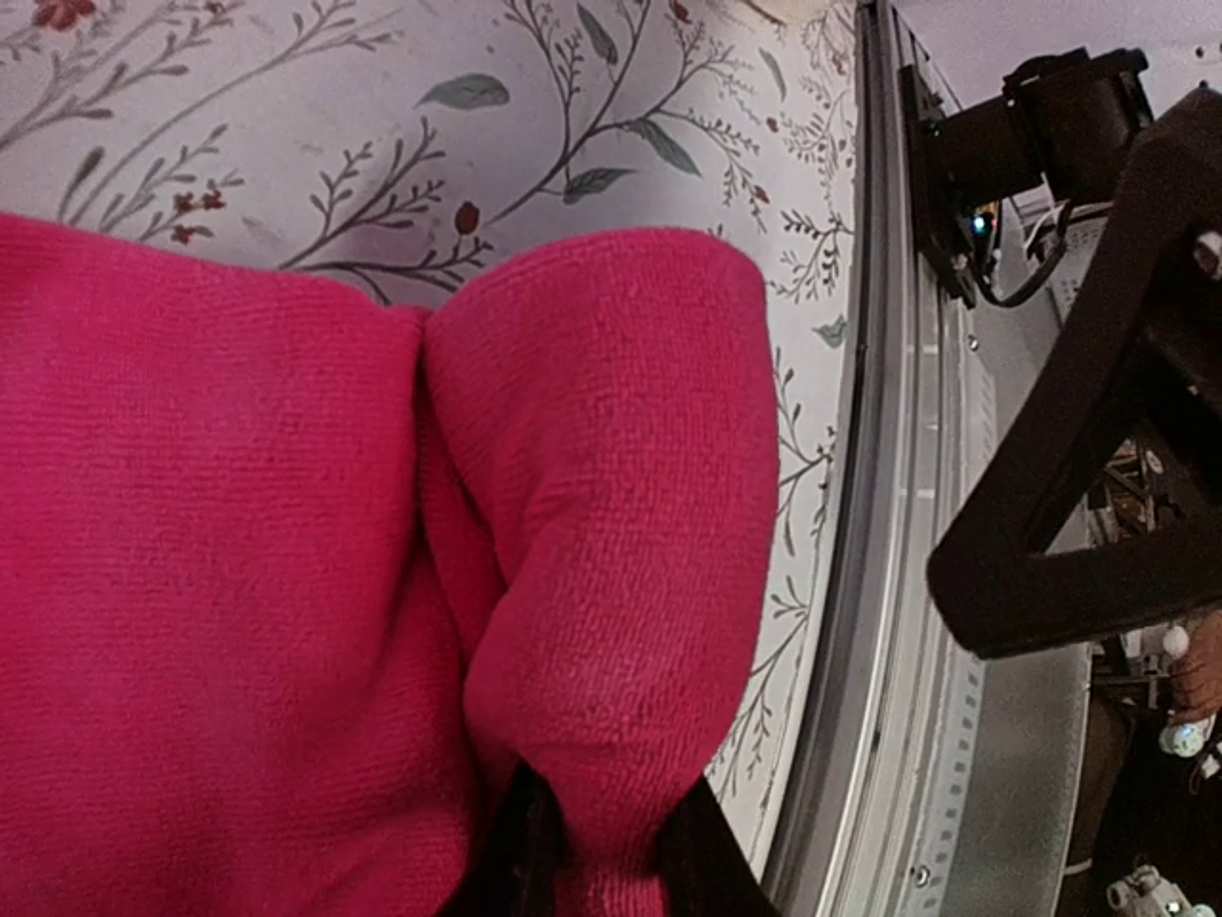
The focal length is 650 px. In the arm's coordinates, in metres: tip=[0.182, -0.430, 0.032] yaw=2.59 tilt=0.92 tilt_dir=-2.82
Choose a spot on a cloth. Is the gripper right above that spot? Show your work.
Cloth: at (346, 554)
Where the gripper would land: (607, 778)
Gap right in the picture ≈ -0.036 m
Gap up in the picture ≈ 0.034 m
Picture right, in the arm's axes = (cos(yaw), sin(yaw)) = (cos(2.59), sin(2.59)) = (-0.852, 0.524)
Picture up, in the arm's axes = (-sin(yaw), cos(yaw)) = (-0.524, -0.852)
Move = gap right × picture right + gap up × picture up = -0.036 × (-0.852, 0.524) + 0.034 × (-0.524, -0.852) = (0.013, -0.048) m
Goal = tip + move = (0.182, -0.430) + (0.013, -0.048) = (0.195, -0.478) m
Length of the move = √(0.013² + (-0.048)²) = 0.050 m
Lined up (within 0.02 m)? 0.050 ≥ 0.02, so no
